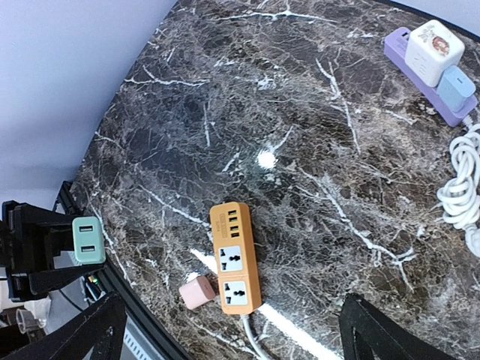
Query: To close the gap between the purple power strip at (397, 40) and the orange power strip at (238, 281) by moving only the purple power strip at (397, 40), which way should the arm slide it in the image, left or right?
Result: left
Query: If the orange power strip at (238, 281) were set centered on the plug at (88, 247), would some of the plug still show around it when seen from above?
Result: no
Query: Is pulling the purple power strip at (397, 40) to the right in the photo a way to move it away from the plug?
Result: yes
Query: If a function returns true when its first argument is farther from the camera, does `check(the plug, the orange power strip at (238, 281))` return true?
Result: no
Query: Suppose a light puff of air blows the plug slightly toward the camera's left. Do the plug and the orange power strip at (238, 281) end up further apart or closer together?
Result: further apart
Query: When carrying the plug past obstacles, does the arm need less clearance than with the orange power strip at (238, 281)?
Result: yes
